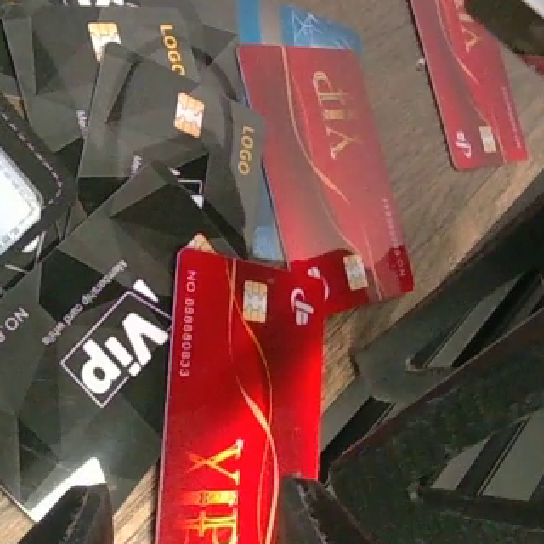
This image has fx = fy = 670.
The gripper lines up with the black card at pixel 46,391 by moving to the left.
Vertical direction in the photo, the black card at pixel 46,391 to the red VIP credit card at pixel 481,124: up.
Relative to the black card at pixel 46,391, the red VIP credit card at pixel 481,124 is on the right in the image.
